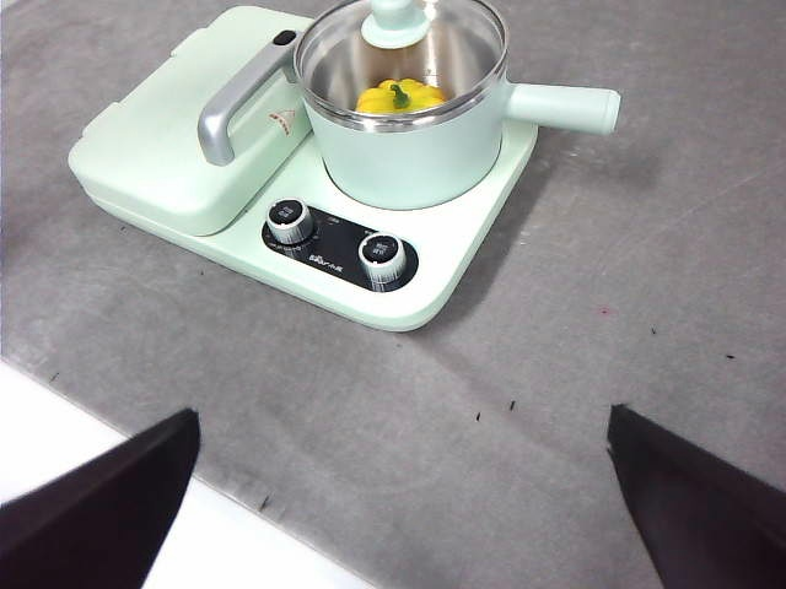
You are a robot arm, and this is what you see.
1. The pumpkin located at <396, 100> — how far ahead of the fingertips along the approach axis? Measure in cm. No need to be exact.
35 cm
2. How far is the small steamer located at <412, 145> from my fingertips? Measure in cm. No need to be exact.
29 cm
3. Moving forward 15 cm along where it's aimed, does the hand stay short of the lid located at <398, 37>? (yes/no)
yes
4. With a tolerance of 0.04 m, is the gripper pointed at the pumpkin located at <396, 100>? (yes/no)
no
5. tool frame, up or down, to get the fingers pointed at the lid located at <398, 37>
up
